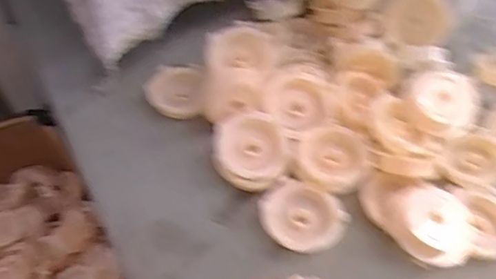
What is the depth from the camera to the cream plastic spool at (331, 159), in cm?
38.7
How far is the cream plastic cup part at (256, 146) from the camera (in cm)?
38.8
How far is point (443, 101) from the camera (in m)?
0.402
